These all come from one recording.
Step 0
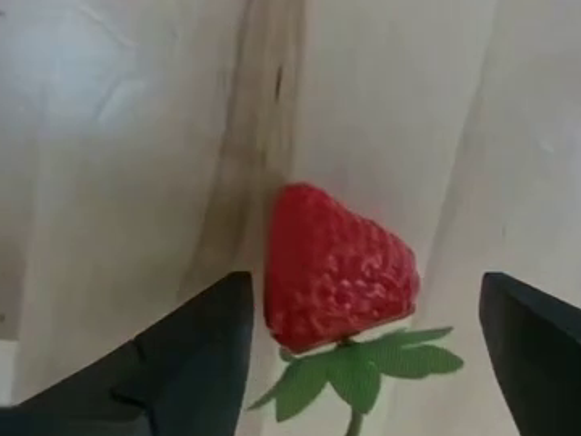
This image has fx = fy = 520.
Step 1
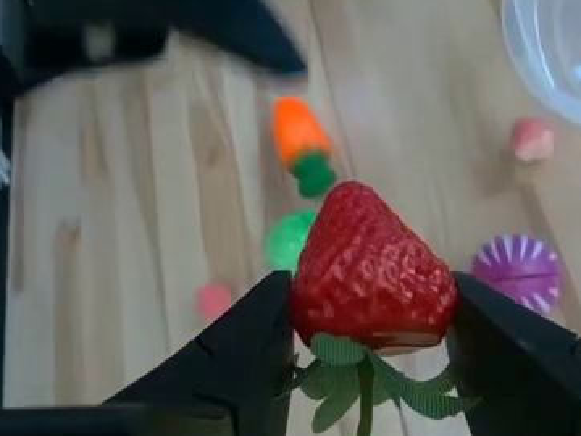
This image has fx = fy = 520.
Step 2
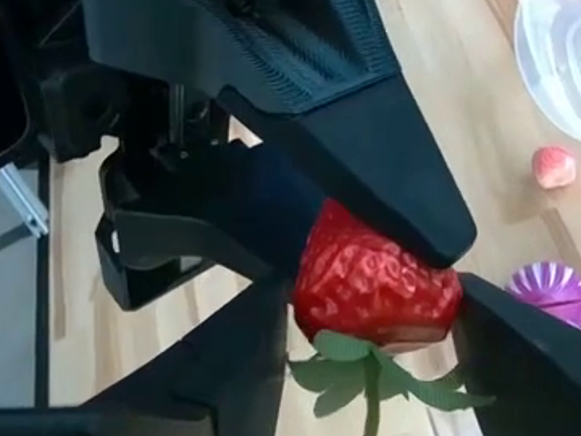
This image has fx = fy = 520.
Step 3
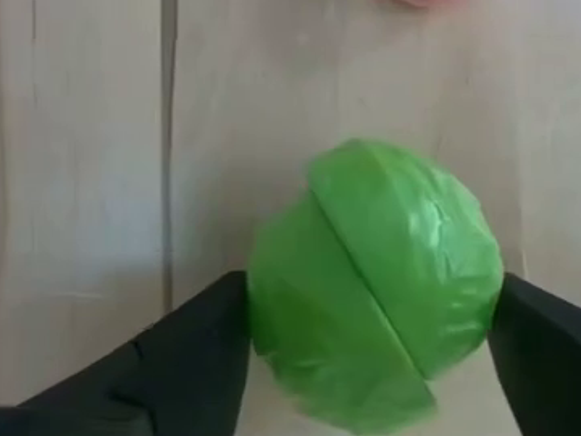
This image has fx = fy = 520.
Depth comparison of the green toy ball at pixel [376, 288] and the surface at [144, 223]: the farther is the surface at [144, 223].
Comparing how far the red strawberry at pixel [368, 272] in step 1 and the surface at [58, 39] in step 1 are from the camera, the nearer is the red strawberry at pixel [368, 272] in step 1.
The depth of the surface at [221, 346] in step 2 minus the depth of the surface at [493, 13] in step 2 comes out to -34.9 centimeters.
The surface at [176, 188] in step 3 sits 12.3 centimeters from the camera.
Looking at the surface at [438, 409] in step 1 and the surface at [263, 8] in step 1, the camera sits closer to the surface at [438, 409] in step 1.
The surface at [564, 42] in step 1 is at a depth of 36.1 centimeters.
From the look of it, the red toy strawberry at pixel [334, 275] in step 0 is 9.9 centimeters from the camera.
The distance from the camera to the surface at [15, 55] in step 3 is 11.9 centimeters.
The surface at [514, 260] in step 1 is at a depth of 30.2 centimeters.
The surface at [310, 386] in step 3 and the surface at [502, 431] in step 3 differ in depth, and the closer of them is the surface at [310, 386] in step 3.
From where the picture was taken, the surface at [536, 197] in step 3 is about 13.3 centimeters away.
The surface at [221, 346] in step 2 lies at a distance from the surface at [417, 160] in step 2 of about 4.7 centimeters.
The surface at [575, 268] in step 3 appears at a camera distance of 13.4 centimeters.
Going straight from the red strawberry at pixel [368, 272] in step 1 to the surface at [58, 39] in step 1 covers 14.1 centimeters.
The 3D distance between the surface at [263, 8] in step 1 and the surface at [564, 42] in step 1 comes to 30.3 centimeters.
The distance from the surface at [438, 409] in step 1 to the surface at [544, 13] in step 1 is 36.5 centimeters.
